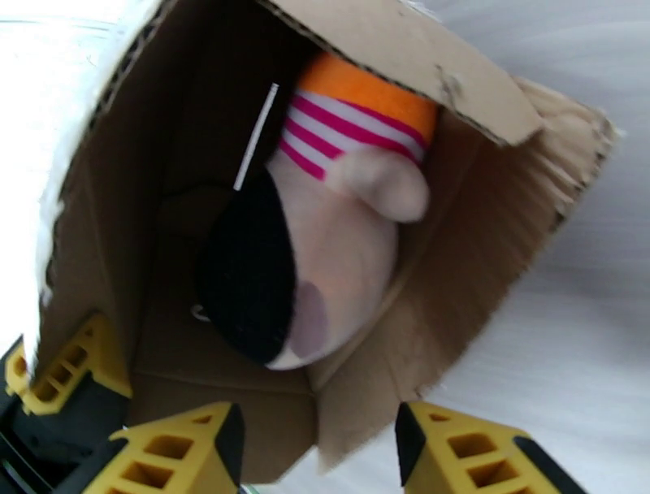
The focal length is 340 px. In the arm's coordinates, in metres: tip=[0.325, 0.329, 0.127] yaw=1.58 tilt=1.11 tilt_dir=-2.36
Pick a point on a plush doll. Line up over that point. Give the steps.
Plush doll: at (325, 268)
Where the gripper would land: (499, 367)
Error right in the picture ≈ -0.028 m
Error up in the picture ≈ 0.050 m
Picture right, in the arm's axes = (cos(yaw), sin(yaw)) = (cos(1.58), sin(1.58)) = (-0.009, 1.000)
Picture up, in the arm's axes = (-sin(yaw), cos(yaw)) = (-1.000, -0.009)
Move = error right × picture right + error up × picture up = -0.028 × (-0.009, 1.000) + 0.050 × (-1.000, -0.009) = (-0.050, -0.028) m
Goal = tip + move = (0.325, 0.329) + (-0.050, -0.028) = (0.275, 0.301) m
Distance to move = √((-0.050)² + (-0.028)²) = 0.057 m
Already lined up (within 0.02 m)? 0.057 ≥ 0.02, so no
